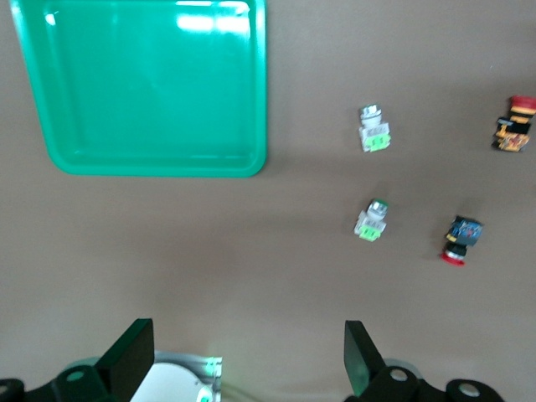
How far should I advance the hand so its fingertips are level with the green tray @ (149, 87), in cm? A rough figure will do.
The green tray @ (149, 87) is 33 centimetres ahead.
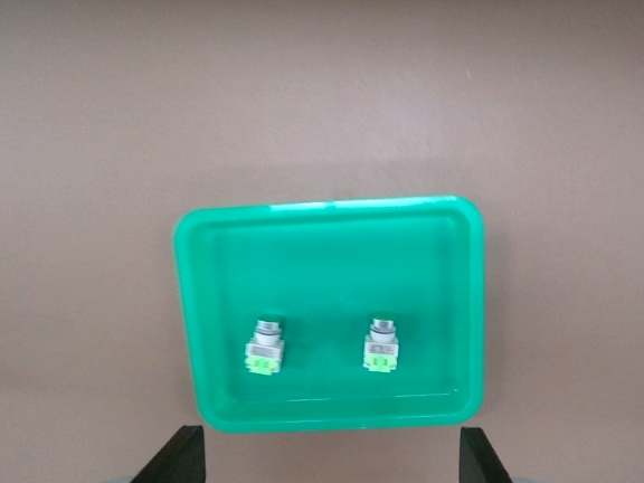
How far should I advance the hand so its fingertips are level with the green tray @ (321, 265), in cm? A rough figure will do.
The green tray @ (321, 265) is 34 centimetres ahead.
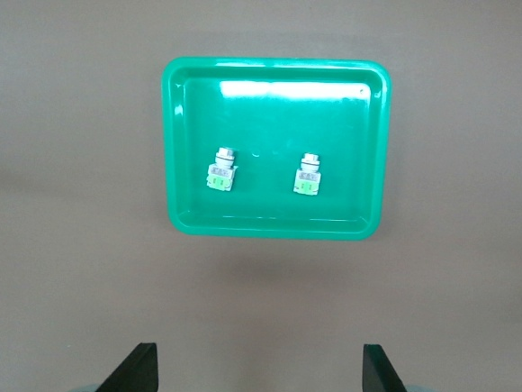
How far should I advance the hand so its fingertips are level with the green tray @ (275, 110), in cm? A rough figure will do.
The green tray @ (275, 110) is 39 centimetres ahead.
